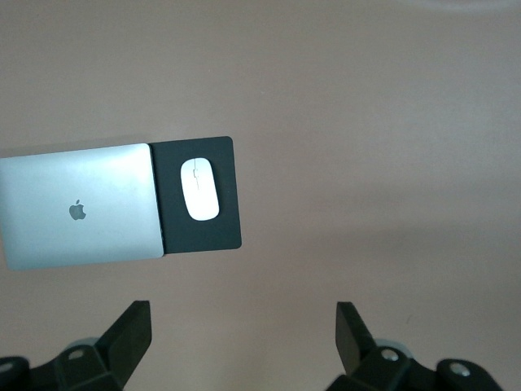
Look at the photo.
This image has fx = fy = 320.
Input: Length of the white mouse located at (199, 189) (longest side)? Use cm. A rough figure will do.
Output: I'd guess 11 cm.
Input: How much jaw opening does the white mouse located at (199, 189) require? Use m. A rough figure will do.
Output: That'd be about 0.06 m.
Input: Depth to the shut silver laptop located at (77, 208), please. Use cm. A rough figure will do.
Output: I'd estimate 58 cm.
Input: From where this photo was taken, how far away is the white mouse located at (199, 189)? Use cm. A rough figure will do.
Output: The depth is 57 cm.
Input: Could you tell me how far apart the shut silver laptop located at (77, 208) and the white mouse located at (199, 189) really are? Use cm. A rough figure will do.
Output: Roughly 23 cm.
